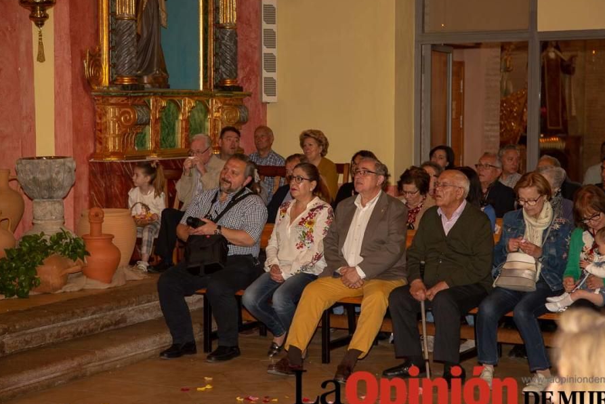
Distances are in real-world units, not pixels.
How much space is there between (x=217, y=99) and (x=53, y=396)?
468cm

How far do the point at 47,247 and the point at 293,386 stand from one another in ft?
7.30

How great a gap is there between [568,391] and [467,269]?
4.03 meters

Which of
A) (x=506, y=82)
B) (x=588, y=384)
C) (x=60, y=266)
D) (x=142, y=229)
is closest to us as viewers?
(x=588, y=384)

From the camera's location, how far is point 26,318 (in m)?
5.88

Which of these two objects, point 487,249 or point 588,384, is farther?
point 487,249

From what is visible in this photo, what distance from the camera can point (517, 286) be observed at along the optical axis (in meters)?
5.55

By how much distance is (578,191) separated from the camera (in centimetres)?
552

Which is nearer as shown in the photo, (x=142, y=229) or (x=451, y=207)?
(x=451, y=207)

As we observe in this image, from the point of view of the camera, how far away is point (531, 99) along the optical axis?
9536mm

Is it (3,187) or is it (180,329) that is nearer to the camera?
(180,329)

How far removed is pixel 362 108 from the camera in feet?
31.7

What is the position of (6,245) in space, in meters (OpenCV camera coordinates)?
(-2.15, 0.32, 6.78)

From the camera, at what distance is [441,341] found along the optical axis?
18.0 feet

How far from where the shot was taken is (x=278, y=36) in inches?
393

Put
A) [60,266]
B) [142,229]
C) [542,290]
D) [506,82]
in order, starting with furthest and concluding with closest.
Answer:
[506,82] > [142,229] > [60,266] > [542,290]

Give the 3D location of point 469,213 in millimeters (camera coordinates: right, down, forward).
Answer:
(1022, 73, 5704)

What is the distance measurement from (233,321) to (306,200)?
934 millimetres

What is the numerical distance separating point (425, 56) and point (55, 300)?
5.05 meters

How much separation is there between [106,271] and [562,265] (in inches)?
131

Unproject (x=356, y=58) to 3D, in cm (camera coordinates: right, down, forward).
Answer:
(56, -148, 963)

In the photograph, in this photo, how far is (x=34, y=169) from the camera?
719cm

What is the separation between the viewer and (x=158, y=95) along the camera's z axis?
8690 mm
